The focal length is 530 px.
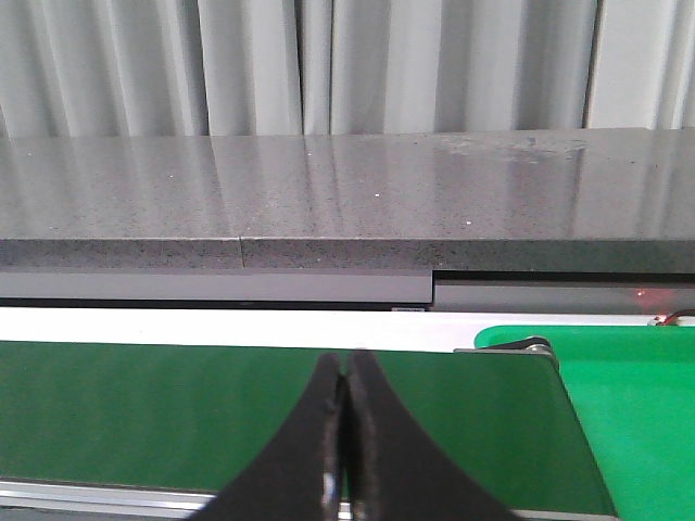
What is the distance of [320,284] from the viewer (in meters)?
0.64

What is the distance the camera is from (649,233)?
0.58m

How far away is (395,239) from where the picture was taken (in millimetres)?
596

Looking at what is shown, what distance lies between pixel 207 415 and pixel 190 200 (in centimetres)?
44.6

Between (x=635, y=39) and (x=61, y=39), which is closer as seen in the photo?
(x=635, y=39)

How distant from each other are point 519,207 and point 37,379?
0.55m

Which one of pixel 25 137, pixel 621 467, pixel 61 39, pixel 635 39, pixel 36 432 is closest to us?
pixel 36 432

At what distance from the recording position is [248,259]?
620mm

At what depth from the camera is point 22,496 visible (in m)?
0.33

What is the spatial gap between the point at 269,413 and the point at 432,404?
0.11m

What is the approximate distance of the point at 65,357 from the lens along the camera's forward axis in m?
0.44

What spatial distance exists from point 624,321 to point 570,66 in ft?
2.27

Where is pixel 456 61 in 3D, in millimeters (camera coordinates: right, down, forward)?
(232, -384, 1106)

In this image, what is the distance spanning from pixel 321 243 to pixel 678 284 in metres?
0.40

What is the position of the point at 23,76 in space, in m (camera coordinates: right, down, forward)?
(-0.727, -0.389, 1.223)

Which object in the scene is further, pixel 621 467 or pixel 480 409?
pixel 621 467

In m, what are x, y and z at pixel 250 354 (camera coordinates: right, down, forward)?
(-0.076, 0.087, 0.437)

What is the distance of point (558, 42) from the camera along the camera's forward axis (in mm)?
1089

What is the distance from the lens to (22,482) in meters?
0.33

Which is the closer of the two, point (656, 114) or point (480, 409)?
point (480, 409)

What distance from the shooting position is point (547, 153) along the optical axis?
94.2 centimetres

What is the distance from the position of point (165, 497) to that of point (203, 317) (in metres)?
0.34

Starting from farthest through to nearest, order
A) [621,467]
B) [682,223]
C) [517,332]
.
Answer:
[682,223], [517,332], [621,467]
